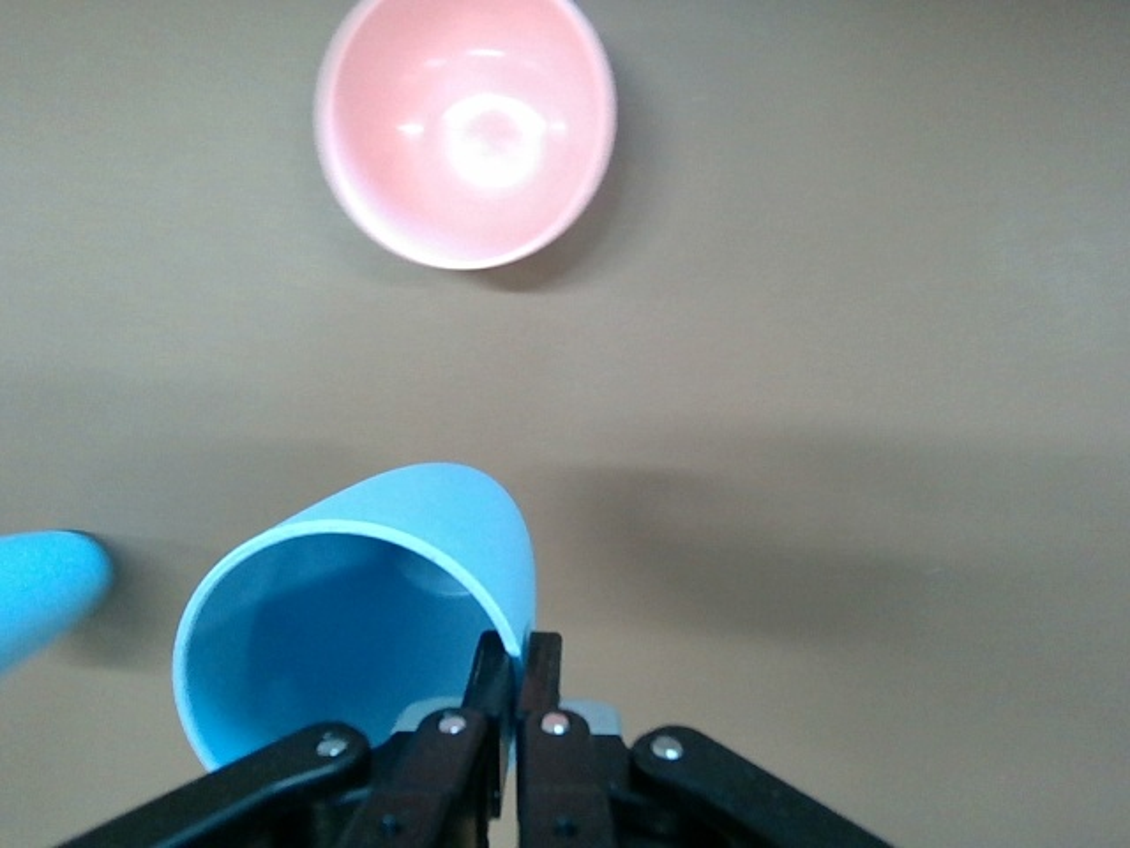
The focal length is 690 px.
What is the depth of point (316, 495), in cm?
40.2
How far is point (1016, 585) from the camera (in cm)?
37.0
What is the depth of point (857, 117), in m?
0.341
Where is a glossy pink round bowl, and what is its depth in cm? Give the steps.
Pixel: (465, 113)
Edge pixels: (316, 134), (613, 134)
Size in the image = 613 - 316 = 297 px
Physical size: about 13.6 cm
Depth = focal length * physical size / size in the image = 690 * 13.6 / 297 = 31.6 cm
